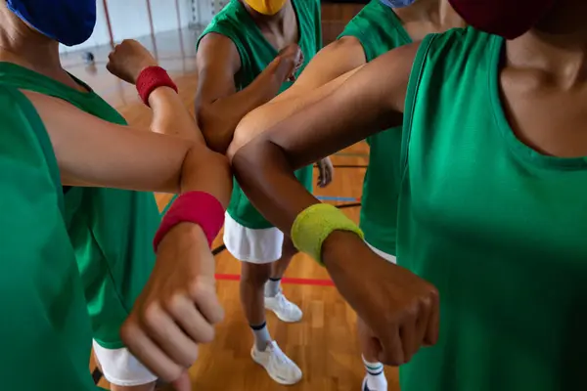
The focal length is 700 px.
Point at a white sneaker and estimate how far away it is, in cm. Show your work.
Pixel: (277, 365)
Edge pixels: (253, 346), (298, 380)
Span in pixels = sqrt((298 - 253)^2 + (380 - 346)^2) = 56 px
Physical span ≈ 16.2 cm
Distance from the camera = focal length * physical span / span in pixels = 700 * 16.2 / 56 = 202.5 cm
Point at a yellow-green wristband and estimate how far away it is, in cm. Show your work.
Pixel: (319, 228)
Edge pixels: (292, 240), (347, 217)
Span in pixels = sqrt((347 - 292)^2 + (240 - 217)^2) = 60 px
Physical span ≈ 7.2 cm
Distance from the camera = focal length * physical span / span in pixels = 700 * 7.2 / 60 = 84.0 cm
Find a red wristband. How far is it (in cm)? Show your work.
Pixel: (193, 214)
Edge pixels: (159, 226), (222, 207)
Span in pixels = sqrt((222 - 159)^2 + (226 - 207)^2) = 66 px
Physical span ≈ 7.9 cm
Distance from the camera = focal length * physical span / span in pixels = 700 * 7.9 / 66 = 83.8 cm
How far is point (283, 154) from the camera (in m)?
0.936
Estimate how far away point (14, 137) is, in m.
0.802
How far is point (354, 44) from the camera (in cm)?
124.1
